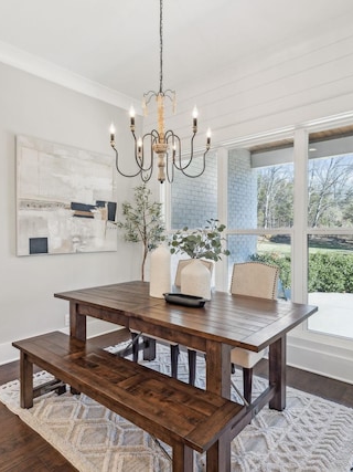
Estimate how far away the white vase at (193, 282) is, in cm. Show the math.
Edges: (195, 259), (195, 296)
Physical span ≈ 27.0 cm
Apparent span = 296 - 259 = 37 px
Focal length ≈ 310 px
Distance from the camera = focal length · physical span / apparent span = 310 · 27.0 / 37 = 226.2 cm
